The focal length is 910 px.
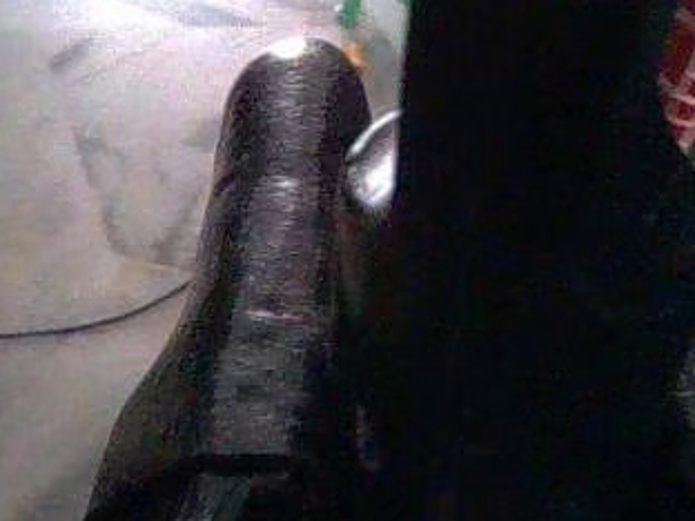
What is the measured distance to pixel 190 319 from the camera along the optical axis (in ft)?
0.22

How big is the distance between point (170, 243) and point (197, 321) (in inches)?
33.39

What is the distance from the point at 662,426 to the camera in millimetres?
59

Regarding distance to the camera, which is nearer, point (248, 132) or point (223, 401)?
point (223, 401)

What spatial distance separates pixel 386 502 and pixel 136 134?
958 mm

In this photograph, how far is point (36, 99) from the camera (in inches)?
39.11

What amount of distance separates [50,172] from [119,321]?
7.80 inches

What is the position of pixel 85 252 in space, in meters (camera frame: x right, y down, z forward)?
(-0.248, -0.009, 0.877)

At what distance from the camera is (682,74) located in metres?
0.46

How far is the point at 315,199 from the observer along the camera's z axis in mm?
74

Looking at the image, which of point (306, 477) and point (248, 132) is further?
point (248, 132)

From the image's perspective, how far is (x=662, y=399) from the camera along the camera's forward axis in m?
0.06

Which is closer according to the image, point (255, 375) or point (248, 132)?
point (255, 375)

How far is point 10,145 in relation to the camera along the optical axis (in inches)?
37.11

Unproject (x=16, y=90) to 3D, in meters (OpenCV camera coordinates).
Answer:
(-0.362, -0.188, 0.996)

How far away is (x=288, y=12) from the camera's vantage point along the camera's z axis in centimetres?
118.8

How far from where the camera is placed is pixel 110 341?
2.690 feet

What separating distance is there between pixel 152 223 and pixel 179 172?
75mm

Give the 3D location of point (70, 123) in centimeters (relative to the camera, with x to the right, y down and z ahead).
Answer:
(-29.7, -14.8, 97.6)

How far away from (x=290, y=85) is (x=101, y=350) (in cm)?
75.9
